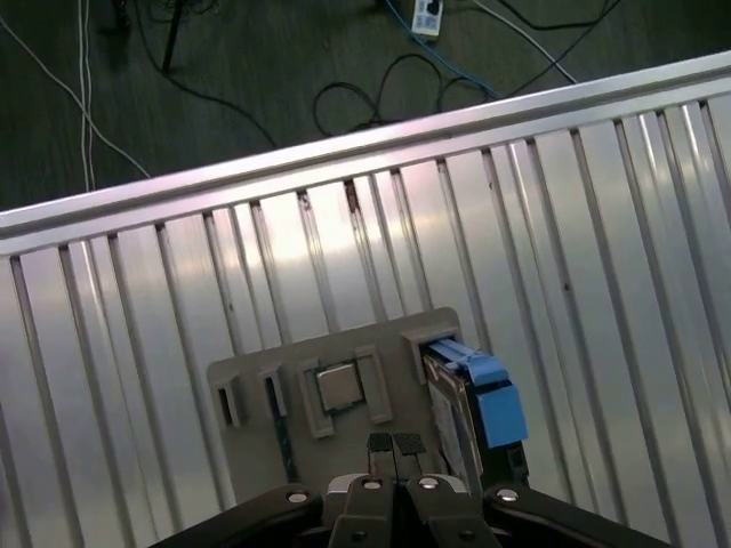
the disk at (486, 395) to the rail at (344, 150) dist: 242 millimeters.
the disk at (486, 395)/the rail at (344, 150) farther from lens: The rail.
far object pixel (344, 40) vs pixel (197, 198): Pixel (344, 40).
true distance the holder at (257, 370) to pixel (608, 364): 294 millimeters.
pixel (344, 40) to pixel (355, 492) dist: 1336 millimeters.
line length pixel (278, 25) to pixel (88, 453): 1207 millimeters.
